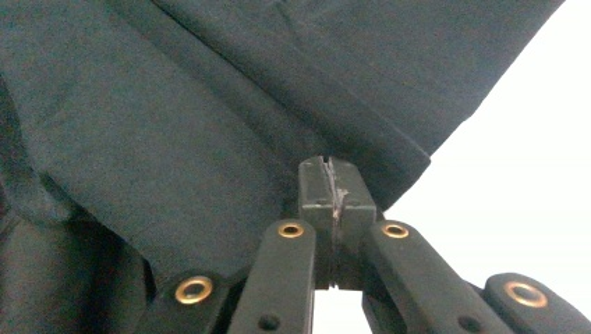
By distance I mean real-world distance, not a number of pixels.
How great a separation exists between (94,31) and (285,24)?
96 mm

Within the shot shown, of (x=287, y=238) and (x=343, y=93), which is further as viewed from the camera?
(x=343, y=93)

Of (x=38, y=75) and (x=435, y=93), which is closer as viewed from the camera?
(x=435, y=93)

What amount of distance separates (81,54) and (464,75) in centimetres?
16.1

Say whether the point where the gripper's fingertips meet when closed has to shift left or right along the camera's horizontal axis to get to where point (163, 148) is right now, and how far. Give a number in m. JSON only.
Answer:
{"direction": "left", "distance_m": 0.058}

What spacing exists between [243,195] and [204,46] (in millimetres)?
65

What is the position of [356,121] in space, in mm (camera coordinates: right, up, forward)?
(20, 14, 98)

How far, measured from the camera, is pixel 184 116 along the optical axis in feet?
0.390

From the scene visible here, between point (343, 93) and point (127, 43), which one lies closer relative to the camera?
point (343, 93)

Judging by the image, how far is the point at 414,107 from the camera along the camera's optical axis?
0.099 meters

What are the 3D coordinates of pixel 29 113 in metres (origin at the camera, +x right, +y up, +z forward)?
(-0.110, 0.022, 0.125)

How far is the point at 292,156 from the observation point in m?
0.108

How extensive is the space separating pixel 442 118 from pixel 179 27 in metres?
0.112

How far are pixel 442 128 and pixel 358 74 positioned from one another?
0.033 meters

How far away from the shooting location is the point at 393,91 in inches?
3.97

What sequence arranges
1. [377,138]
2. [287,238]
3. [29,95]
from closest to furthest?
[287,238] < [377,138] < [29,95]

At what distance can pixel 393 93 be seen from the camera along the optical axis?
10.0 cm

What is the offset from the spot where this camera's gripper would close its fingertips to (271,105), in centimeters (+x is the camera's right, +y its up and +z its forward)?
(-1.8, 3.0, 0.1)

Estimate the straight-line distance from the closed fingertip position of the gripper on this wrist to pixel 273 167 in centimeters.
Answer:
1.8

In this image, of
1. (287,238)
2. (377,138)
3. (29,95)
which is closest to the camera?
(287,238)

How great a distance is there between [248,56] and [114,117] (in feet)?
0.194

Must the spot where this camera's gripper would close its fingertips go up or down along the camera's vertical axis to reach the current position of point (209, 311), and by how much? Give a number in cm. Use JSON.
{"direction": "down", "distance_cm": 1.8}

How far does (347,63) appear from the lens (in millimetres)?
107

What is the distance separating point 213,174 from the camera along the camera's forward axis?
0.108 meters

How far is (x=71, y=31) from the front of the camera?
14.6 centimetres

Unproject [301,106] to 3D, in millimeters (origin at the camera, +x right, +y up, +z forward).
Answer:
(2, 21, 105)

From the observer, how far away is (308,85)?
0.104 m
